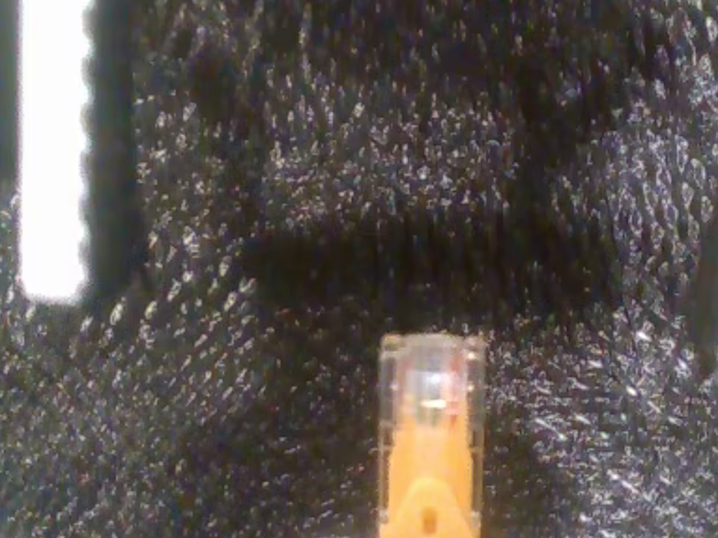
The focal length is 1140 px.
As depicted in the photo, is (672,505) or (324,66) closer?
(672,505)

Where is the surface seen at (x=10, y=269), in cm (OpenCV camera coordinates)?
(-12.2, 0.1, 41.2)

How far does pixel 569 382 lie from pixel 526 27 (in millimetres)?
127

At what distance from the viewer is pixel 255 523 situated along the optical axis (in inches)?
15.26

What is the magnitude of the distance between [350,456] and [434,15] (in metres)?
0.16

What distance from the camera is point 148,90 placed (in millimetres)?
416

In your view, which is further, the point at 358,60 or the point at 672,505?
the point at 358,60

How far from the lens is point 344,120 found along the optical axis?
0.41 m

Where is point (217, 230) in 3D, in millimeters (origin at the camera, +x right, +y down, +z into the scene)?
(-49, -13, 406)

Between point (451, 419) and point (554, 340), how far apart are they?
269mm

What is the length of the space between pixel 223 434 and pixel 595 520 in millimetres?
130

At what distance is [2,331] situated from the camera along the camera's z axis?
40.8cm

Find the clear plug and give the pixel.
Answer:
[430,389]

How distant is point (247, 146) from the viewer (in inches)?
16.14

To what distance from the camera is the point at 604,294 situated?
1.280ft

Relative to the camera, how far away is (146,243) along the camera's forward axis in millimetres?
408

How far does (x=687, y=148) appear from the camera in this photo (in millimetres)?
395
